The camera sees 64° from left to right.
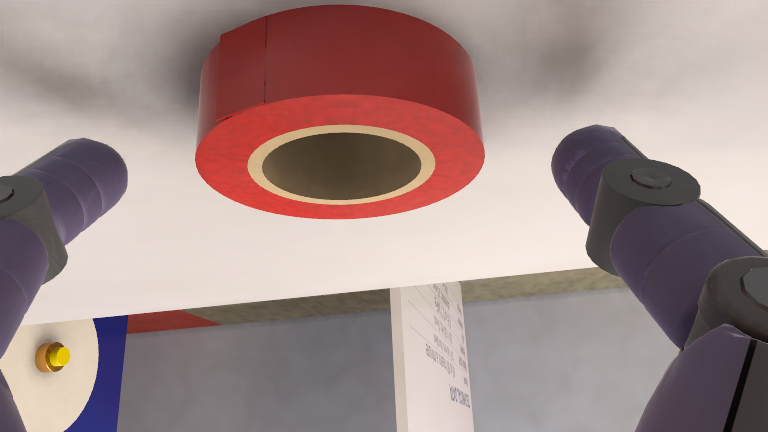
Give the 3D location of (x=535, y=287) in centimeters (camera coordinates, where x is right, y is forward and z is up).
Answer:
(119.6, 483.9, -56.4)

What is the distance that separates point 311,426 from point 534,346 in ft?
6.496

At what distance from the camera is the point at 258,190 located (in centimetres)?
14.3

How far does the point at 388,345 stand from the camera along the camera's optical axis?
525.6 cm

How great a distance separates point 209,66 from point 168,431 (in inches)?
235.65

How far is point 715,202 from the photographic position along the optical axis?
0.220 metres

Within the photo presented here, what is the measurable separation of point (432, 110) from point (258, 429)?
220.26 inches

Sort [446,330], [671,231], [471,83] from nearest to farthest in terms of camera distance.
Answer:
[671,231] < [471,83] < [446,330]

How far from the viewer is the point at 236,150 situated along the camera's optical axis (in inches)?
4.86

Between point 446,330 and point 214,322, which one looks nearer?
point 446,330

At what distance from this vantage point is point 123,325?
427.4 cm

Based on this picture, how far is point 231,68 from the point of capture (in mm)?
114

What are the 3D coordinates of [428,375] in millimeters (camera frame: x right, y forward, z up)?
(187, 2576, -670)

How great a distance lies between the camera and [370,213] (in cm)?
16.0

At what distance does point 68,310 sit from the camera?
1.086 ft

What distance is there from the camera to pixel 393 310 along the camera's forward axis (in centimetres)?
219.0

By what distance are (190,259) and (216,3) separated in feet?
0.534

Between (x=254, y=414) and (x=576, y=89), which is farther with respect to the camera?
(x=254, y=414)

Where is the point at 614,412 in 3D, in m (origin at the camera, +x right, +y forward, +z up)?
(1.759, 4.679, -1.499)

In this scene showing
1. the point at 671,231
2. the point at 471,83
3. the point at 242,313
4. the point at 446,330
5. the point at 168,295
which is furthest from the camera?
the point at 242,313

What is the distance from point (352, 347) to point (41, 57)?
533.5 centimetres

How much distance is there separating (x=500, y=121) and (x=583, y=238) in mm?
114

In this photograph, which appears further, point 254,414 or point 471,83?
point 254,414
